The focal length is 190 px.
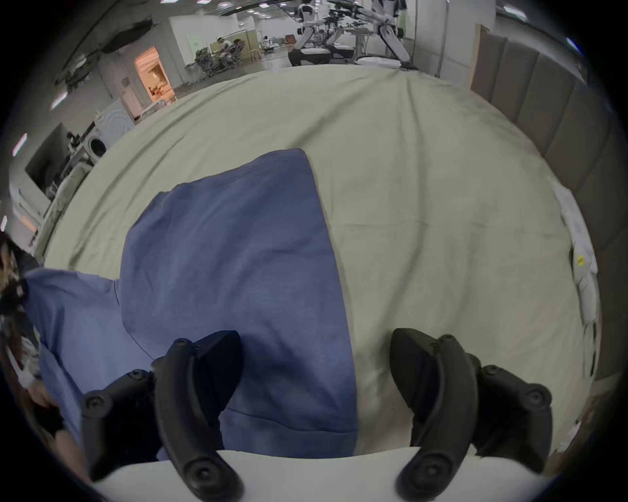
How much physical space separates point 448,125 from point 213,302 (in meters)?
0.378

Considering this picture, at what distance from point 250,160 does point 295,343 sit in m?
0.172

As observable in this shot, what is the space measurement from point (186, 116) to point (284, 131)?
1.141 feet

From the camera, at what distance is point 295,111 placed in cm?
22.1

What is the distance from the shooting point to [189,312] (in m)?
0.107

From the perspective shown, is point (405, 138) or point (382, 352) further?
point (405, 138)

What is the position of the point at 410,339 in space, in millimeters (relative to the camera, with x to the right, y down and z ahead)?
(46, 42, 74)

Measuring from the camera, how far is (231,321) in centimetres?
10.3

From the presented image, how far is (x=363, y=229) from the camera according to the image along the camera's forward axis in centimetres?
12.6

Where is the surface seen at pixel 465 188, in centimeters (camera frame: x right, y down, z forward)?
(15.4, -6.3, 14.0)

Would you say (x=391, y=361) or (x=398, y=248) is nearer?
(x=391, y=361)

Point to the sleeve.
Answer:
[85,320]

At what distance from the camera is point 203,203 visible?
0.144 meters

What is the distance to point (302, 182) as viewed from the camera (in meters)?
0.145

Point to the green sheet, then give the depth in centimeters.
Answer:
(425,186), 14.1 centimeters

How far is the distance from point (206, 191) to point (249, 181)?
0.152 feet

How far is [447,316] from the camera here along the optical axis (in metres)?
0.095

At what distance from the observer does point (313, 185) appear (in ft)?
0.471

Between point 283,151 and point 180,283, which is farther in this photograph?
point 283,151
